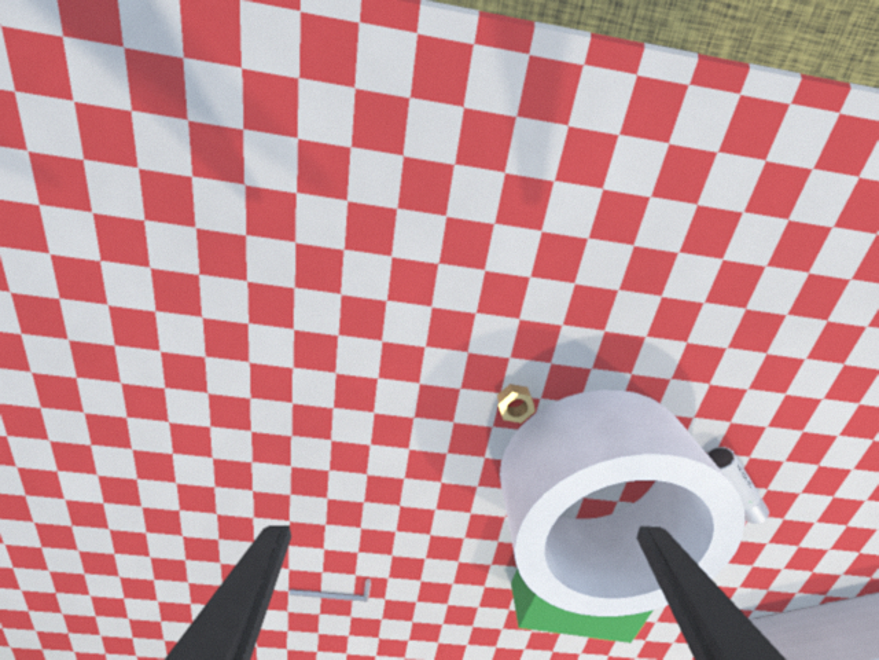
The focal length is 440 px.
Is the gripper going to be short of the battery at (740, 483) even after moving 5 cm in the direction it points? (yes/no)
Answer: Yes.
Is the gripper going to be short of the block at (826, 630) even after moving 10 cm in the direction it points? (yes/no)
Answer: No.
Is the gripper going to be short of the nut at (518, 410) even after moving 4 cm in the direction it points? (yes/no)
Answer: Yes.
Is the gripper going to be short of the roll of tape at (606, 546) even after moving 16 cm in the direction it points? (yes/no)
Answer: No.
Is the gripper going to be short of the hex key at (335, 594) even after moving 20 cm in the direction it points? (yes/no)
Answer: No.
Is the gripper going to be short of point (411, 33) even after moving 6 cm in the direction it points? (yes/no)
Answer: Yes.
